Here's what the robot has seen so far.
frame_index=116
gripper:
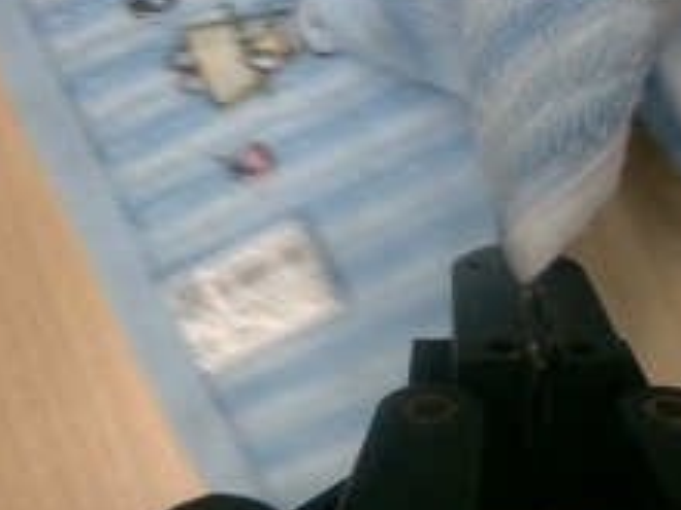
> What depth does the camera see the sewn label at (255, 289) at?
183 mm
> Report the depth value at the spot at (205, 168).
184 mm
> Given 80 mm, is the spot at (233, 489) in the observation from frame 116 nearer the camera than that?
no
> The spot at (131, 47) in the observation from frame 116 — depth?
186 mm
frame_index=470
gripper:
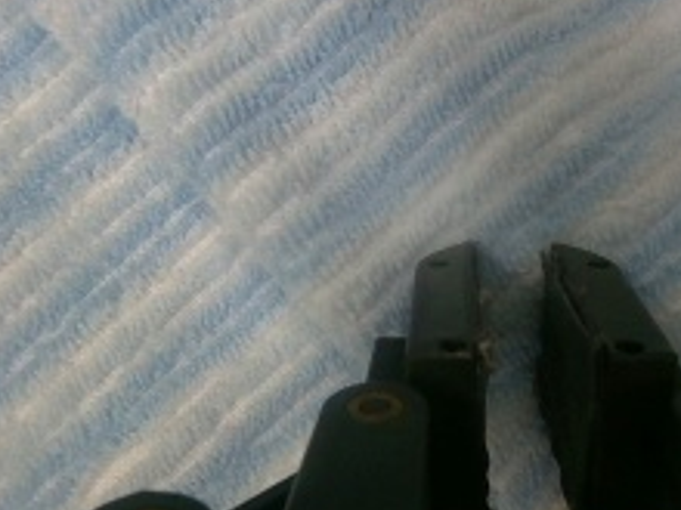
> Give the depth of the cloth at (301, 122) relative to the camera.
100 mm
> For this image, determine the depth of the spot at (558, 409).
84 mm
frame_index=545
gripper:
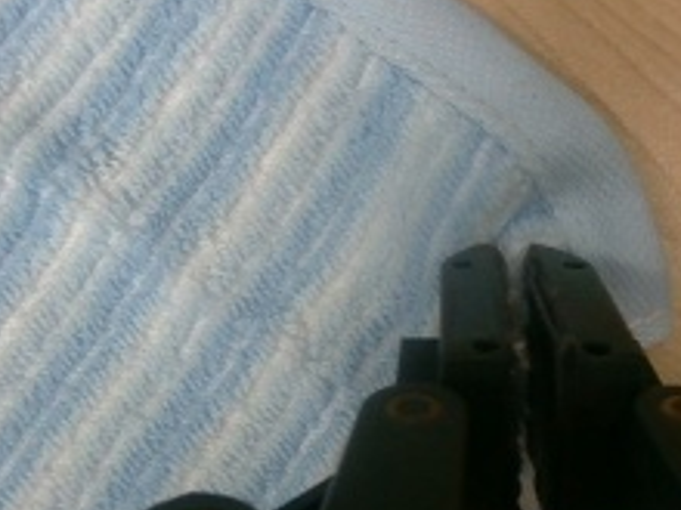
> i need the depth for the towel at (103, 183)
116 mm
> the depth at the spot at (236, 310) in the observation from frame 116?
183 mm
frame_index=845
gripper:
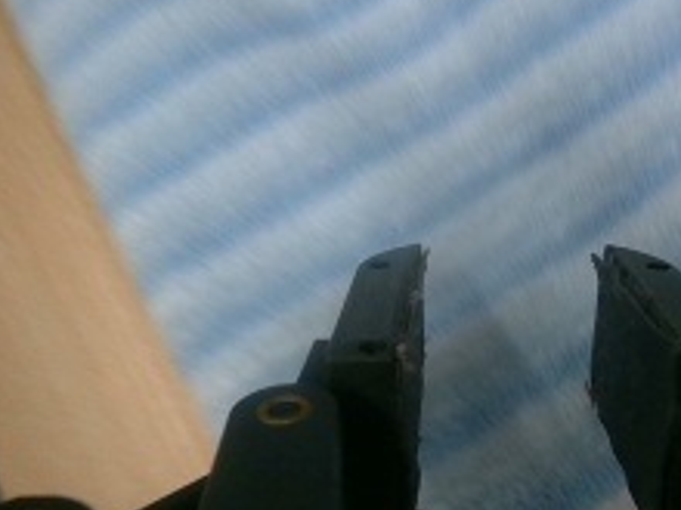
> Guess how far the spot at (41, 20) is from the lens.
200 mm
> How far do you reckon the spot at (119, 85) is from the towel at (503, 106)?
99 mm
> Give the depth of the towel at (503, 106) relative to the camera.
161 mm
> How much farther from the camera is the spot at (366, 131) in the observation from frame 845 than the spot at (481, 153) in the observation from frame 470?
69 mm
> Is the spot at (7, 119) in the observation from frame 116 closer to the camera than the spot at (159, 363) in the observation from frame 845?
no
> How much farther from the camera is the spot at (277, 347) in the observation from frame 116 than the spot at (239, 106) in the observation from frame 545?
69 mm
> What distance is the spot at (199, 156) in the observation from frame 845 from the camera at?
171 mm
